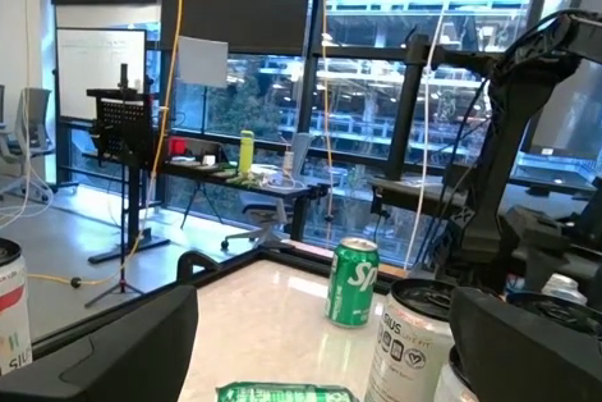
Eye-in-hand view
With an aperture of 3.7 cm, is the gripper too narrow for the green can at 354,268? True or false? true
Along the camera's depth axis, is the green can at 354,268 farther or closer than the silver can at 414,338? farther
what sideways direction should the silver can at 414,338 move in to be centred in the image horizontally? left
